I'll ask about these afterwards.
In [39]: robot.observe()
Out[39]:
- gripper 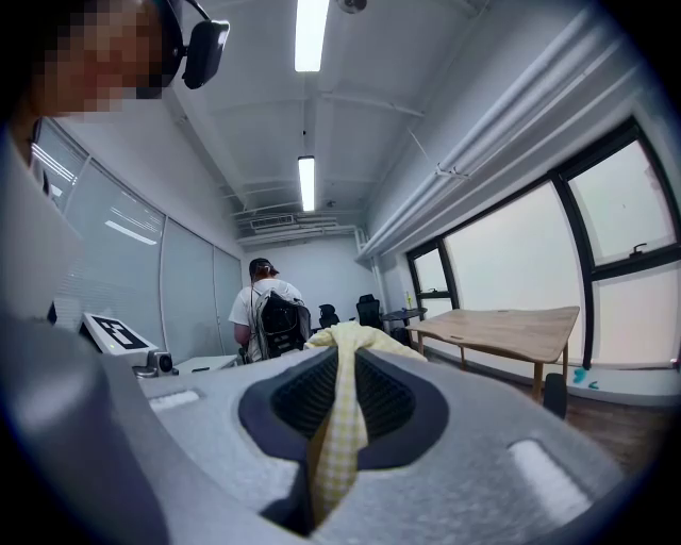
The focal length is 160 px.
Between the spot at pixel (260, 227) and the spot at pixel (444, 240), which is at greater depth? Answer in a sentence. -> The farther one is the spot at pixel (260, 227).
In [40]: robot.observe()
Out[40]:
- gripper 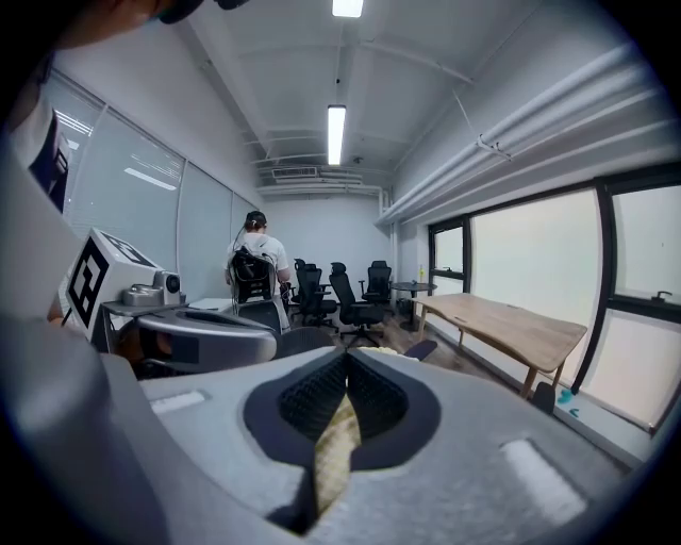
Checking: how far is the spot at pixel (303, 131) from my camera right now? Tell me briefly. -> Looks like 2.5 metres.
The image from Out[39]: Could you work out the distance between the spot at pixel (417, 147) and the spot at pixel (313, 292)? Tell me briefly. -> Somewhere around 3.6 metres.
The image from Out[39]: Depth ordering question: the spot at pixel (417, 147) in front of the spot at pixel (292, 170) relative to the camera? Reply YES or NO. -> YES.
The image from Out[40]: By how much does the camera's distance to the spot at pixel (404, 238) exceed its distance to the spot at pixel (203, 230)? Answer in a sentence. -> The spot at pixel (404, 238) is farther by 1.7 metres.
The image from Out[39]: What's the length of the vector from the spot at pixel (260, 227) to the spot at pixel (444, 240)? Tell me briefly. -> 3.7 metres or so.
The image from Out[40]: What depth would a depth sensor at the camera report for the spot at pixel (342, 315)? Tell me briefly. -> Close to 2.3 metres.
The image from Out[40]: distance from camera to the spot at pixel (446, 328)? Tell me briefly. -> 2.5 metres.
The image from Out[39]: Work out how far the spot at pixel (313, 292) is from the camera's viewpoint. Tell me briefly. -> 3.9 metres or so.
